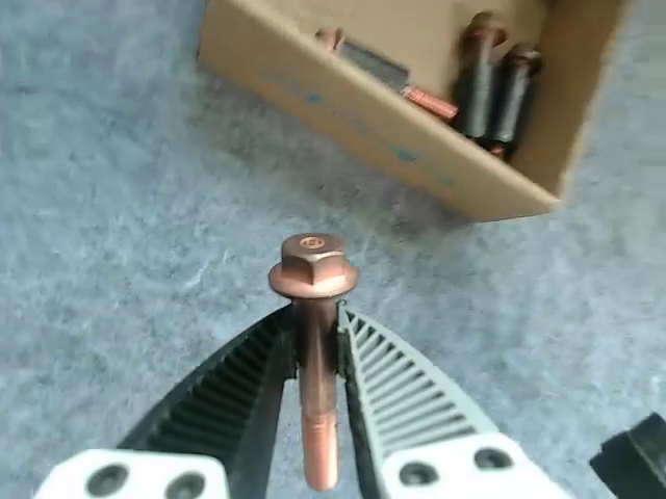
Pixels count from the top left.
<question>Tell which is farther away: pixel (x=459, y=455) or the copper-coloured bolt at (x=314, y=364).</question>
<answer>the copper-coloured bolt at (x=314, y=364)</answer>
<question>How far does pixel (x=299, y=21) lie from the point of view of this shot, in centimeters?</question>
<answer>20 centimeters</answer>
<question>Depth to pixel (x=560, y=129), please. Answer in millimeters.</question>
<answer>211 millimeters</answer>
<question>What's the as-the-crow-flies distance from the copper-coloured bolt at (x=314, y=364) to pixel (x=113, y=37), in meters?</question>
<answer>0.15 meters</answer>
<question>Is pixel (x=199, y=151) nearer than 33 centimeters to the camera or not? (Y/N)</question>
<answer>Y</answer>
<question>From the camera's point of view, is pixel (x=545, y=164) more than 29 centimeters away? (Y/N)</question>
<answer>N</answer>
